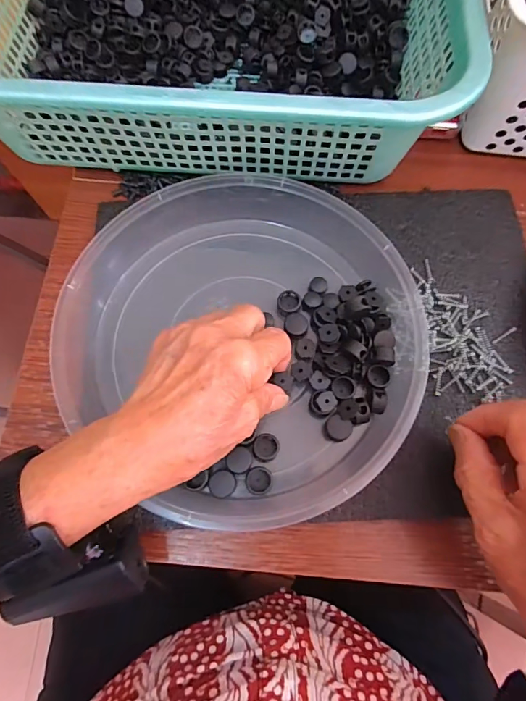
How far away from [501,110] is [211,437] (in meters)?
0.328

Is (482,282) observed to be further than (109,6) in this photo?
No

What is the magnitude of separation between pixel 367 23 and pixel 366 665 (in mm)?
498

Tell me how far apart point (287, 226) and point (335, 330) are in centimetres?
10.0

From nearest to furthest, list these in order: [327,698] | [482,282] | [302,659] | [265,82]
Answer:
[327,698], [302,659], [482,282], [265,82]

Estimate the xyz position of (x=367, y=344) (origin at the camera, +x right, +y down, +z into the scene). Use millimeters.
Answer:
(72, -4, 283)

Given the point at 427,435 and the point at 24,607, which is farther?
the point at 427,435

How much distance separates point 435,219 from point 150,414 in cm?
27.0

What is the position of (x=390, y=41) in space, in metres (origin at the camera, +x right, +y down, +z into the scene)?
(0.112, -0.270, 0.360)

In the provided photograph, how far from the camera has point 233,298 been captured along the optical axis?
0.312 meters

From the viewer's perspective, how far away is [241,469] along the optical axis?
0.860ft

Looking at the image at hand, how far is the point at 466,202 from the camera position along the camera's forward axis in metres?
0.337

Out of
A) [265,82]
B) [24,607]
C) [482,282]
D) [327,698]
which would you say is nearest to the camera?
[24,607]

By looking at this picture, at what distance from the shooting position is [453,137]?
1.186 feet

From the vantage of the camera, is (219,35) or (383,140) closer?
(383,140)

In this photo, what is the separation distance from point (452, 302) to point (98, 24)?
391 millimetres

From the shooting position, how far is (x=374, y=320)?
0.289 meters

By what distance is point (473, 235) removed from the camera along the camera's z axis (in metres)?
0.326

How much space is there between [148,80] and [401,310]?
29.3 centimetres

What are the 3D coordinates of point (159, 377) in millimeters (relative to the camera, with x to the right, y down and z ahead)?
(-53, 14, 214)

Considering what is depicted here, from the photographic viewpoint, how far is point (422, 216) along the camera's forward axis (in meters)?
0.332

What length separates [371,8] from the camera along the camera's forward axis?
1.127 feet

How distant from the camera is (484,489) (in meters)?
0.215
